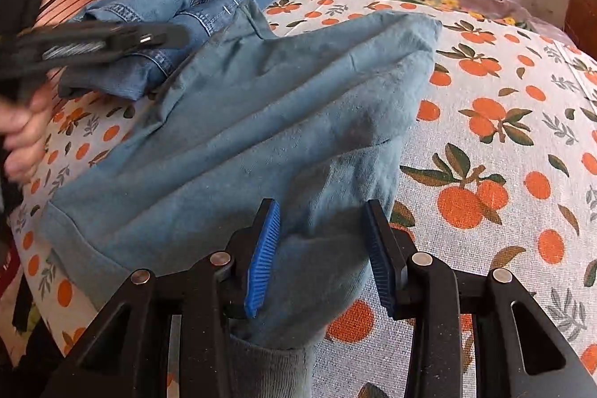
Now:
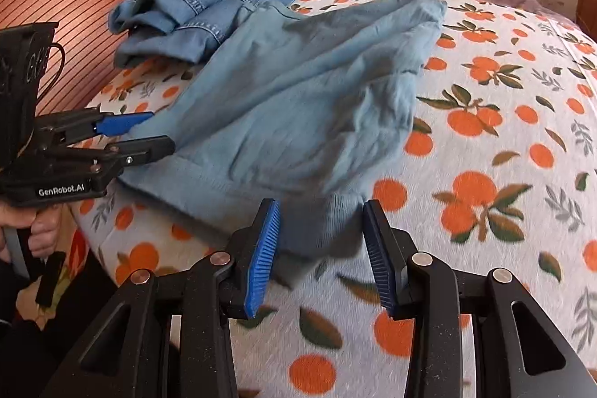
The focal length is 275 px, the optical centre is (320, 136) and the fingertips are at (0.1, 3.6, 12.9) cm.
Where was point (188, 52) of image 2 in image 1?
[128, 86]
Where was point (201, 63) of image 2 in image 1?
[146, 97]
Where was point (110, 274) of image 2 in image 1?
[58, 346]
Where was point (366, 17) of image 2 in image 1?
[346, 39]
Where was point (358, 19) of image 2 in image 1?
[336, 43]
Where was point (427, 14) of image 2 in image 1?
[418, 39]
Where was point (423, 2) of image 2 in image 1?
[413, 23]
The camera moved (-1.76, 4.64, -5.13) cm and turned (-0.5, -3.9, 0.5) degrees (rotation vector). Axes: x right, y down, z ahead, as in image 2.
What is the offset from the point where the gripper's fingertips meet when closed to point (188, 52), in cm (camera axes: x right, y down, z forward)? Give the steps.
In image 1: (128, 86)
Lens distortion: too large to triangulate
Depth by eye: about 26.6 cm
Right of the camera: about -14.5 cm
Down from the camera: about -9.2 cm
From the fingertips = (right, down, depth) - fingertips = (-14.5, -9.2, 26.6) - (0.1, 3.6, 12.9) = (-14.6, -12.8, 13.7) cm
Between the fingers? no
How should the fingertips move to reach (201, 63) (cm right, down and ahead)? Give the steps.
In image 1: (146, 97)
Lens distortion: large, but it has little effect on this depth
Corrected for the turn = (146, 97) rotated by (0.5, 3.9, -0.5) degrees = (171, 98)
Parallax in y = 98 - 63 = 35 px
Pixels from centre = 98 - 136 = -38 px
Depth = (focal length * move down - pixels from centre * move ahead) / parallax = (275 * 4.64 - (-38) * (-5.13)) / 35 = (1276 - 194.94) / 35 = 1081.06 / 35 = 30.9 cm
Right of the camera: about -14.8 cm
Down from the camera: about -9.1 cm
From the fingertips = (right, down, depth) - fingertips = (-14.8, -9.1, 30.9) - (0.1, 3.6, 12.9) = (-14.9, -12.7, 18.0) cm
Between the fingers? no
